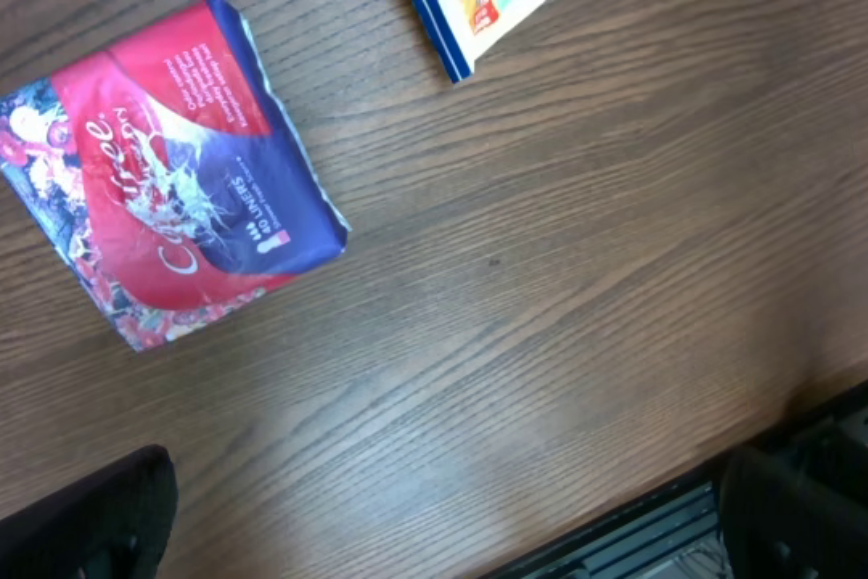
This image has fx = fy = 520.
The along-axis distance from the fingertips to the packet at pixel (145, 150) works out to 16 cm.
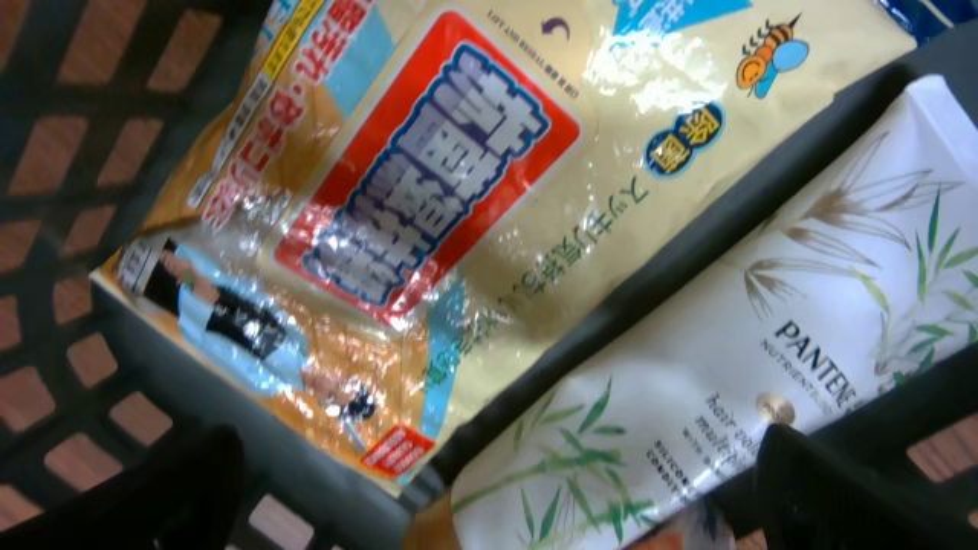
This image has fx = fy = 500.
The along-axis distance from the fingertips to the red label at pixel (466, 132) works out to 6 cm.
